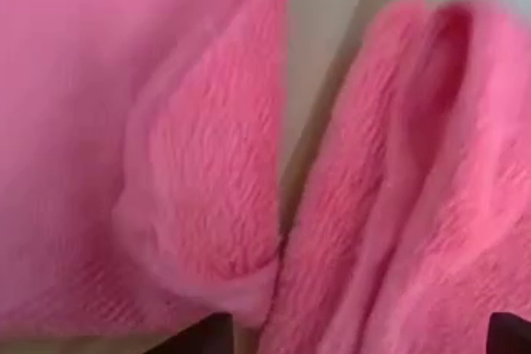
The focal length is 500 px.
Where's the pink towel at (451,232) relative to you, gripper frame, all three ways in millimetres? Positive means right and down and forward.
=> [20, -17, 15]
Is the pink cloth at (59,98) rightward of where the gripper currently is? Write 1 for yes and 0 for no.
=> 0
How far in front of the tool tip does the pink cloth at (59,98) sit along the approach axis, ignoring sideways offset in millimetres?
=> 9
